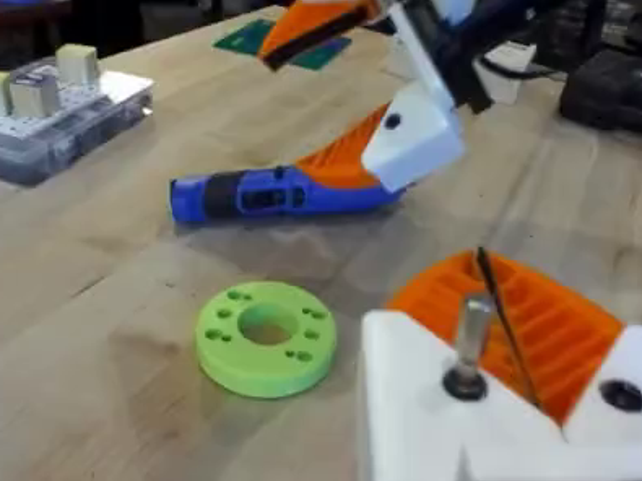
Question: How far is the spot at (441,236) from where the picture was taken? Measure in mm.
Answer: about 498 millimeters

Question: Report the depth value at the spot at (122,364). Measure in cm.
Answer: about 35.2 centimeters

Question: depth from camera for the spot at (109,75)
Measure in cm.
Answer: about 60.7 centimeters

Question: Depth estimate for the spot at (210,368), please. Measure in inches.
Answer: about 13.5 inches

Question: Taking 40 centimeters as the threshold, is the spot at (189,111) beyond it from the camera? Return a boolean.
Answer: true

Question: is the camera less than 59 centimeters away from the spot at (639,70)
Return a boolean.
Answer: false

